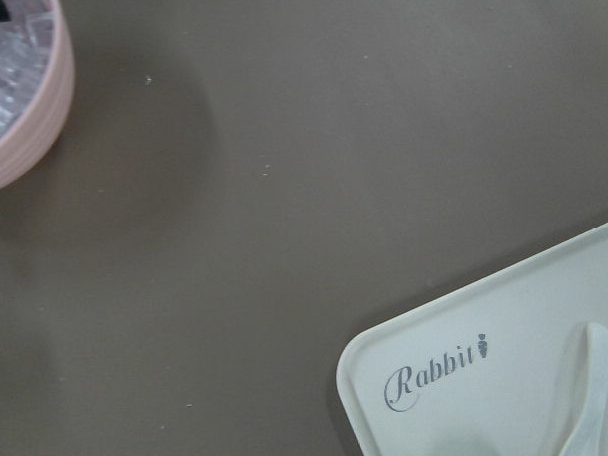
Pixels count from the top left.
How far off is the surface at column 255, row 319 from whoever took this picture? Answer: 339 mm
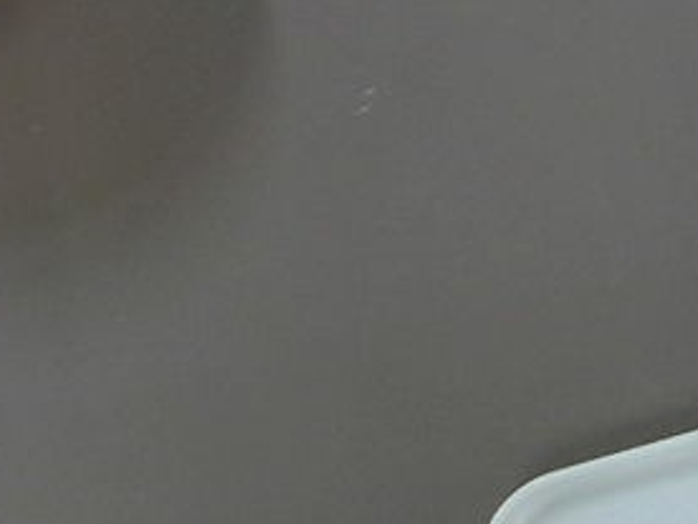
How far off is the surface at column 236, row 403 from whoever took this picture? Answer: 406 mm
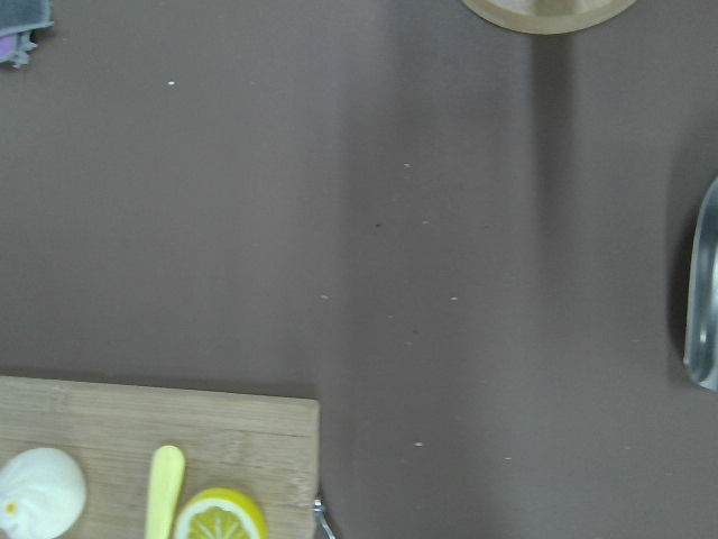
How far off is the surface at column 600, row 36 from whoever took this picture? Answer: 324 mm
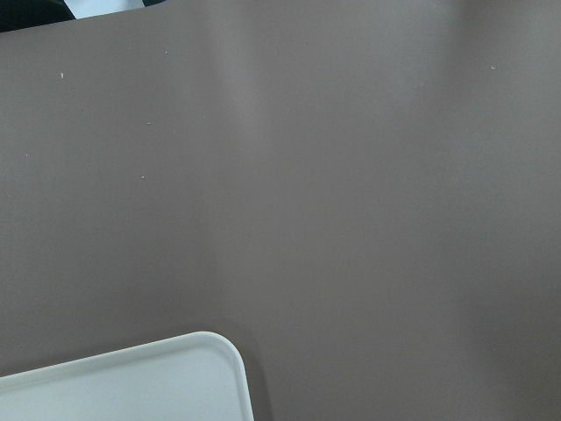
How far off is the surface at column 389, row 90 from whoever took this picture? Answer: 399 mm
